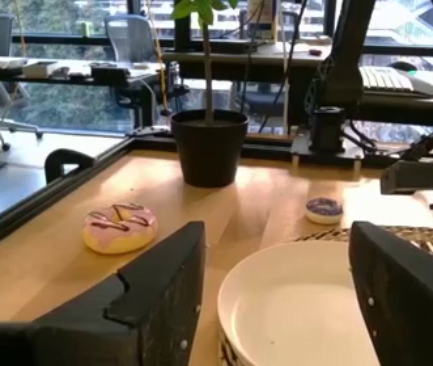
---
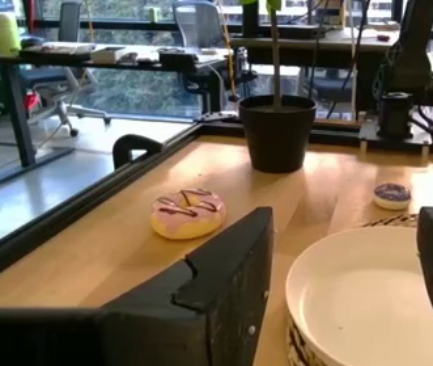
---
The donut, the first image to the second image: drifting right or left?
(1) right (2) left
(1) right
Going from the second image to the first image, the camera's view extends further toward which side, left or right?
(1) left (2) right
(2) right
